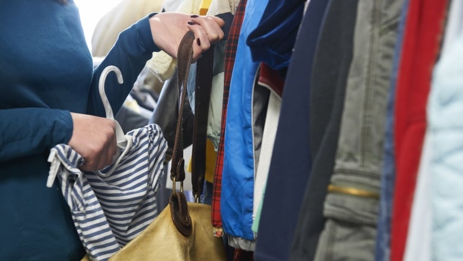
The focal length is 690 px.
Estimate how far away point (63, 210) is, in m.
1.060
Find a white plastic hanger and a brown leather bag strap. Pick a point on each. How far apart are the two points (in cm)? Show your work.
White plastic hanger: at (109, 115), depth ≈ 113.0 cm
Brown leather bag strap: at (197, 132), depth ≈ 122.0 cm
Difference across the image ≈ 14.3 cm
Depth difference = 122.0 - 113.0 = 9.0 cm
Distance = √(difference across the image² + depth difference²) = √(14.3² + 9.0²) = 16.9 cm
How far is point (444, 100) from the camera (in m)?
0.670
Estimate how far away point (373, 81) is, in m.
0.733
